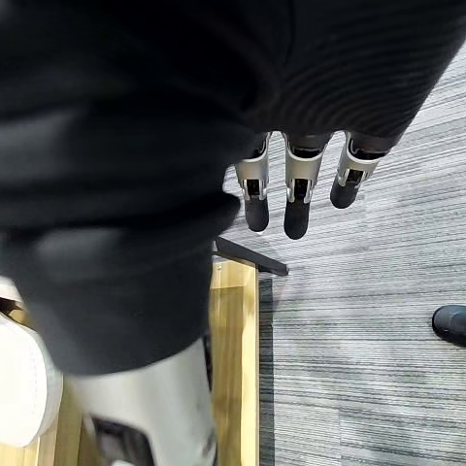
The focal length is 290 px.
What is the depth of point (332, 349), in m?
0.59
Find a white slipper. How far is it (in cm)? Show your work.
Location: (18, 383)
Opposite edges: (18, 323), (18, 446)
Size in the image = 446 - 323 = 123 px
Real size ≈ 10.3 cm
Distance from the camera = focal length · real size / size in the image = 290 · 10.3 / 123 = 24.3 cm
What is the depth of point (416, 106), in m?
0.08
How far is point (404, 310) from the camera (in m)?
0.54
